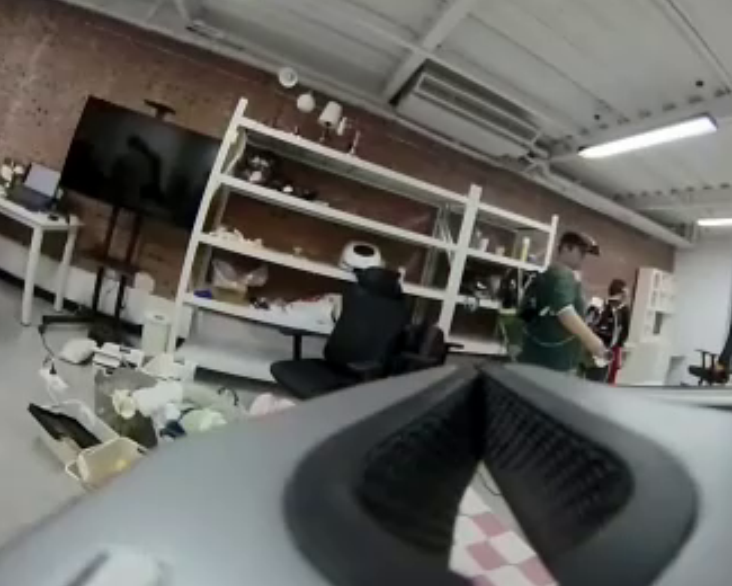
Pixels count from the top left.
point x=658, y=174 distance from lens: 273.3 cm
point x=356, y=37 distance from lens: 227.9 cm
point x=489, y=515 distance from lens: 76.9 cm
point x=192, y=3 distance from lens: 220.8 cm
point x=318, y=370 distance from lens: 214.1 cm
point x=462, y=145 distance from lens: 310.4 cm
